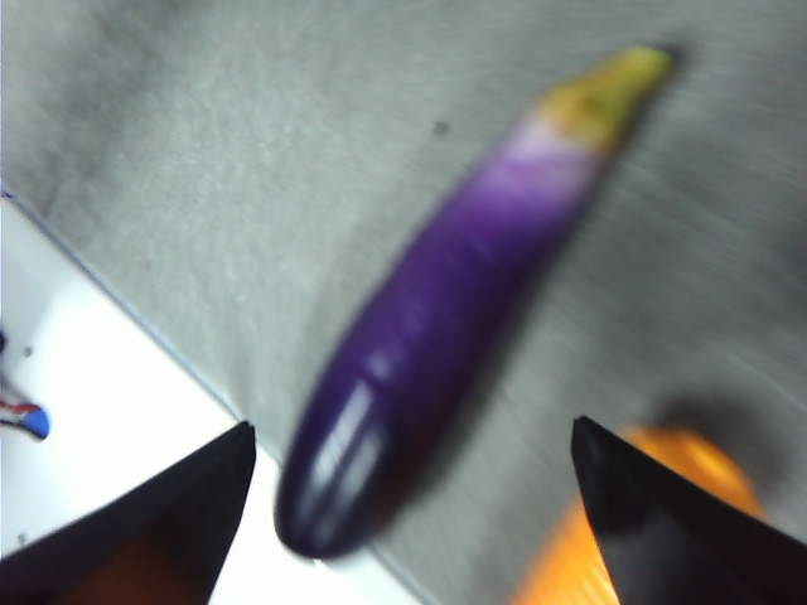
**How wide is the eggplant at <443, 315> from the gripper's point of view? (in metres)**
0.044 m

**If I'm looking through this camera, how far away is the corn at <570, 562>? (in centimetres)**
16.4 cm

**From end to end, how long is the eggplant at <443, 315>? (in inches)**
7.4 in

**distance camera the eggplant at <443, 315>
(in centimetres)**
19.1 cm

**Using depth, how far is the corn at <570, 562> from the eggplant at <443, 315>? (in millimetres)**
83 mm

